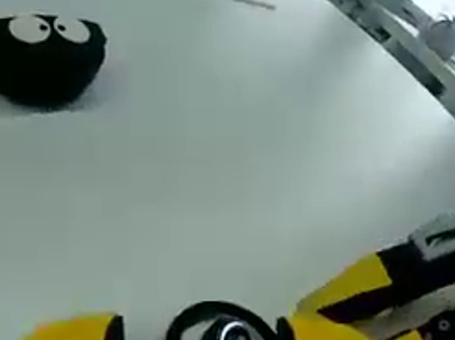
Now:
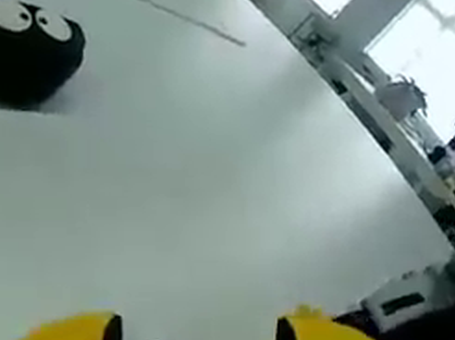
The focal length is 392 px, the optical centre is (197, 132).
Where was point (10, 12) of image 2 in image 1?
[29, 26]
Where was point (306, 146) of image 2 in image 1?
[346, 101]
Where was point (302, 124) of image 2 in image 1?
[342, 79]
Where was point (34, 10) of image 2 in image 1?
[51, 19]
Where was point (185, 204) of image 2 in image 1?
[223, 175]
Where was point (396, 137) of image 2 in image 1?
[445, 77]
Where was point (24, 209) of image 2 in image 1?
[68, 202]
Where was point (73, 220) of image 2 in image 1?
[114, 206]
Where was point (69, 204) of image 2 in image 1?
[109, 191]
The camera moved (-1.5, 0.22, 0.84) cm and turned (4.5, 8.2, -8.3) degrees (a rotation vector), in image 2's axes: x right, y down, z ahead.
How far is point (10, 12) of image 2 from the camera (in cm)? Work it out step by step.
Match in image 1: (29, 26)
Lens distortion: too large to triangulate
Estimated depth: about 15.6 cm
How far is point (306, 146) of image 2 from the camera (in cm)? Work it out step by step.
Match in image 1: (346, 101)
Lens distortion: too large to triangulate
Estimated depth: about 41.9 cm
